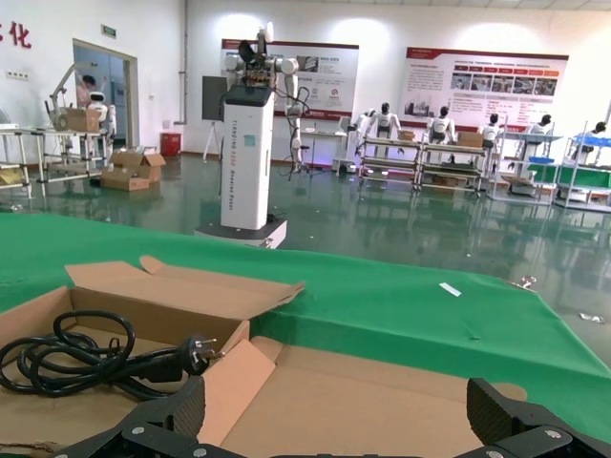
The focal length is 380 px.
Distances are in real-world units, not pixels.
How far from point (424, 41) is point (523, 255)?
411.3cm

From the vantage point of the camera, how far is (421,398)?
40.3 centimetres

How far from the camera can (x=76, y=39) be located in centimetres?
507.4

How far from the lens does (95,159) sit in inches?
199.69

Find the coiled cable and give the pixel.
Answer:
(87, 361)

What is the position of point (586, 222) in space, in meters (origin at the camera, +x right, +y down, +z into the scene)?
(3.478, -0.106, 4.609)

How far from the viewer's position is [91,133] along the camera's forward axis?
4.68m

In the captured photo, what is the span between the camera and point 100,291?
48.2cm

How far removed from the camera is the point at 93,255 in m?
0.72

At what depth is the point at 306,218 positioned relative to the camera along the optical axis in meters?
3.94

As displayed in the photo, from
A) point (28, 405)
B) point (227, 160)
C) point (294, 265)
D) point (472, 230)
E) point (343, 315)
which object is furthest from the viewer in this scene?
point (472, 230)

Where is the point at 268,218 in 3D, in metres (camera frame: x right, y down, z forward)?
(-0.309, -0.098, 2.994)

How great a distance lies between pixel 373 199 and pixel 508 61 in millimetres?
3204

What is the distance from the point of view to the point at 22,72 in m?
4.54

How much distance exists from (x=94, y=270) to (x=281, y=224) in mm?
2347

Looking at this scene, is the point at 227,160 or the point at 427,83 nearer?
the point at 227,160

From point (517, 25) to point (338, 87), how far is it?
2828mm
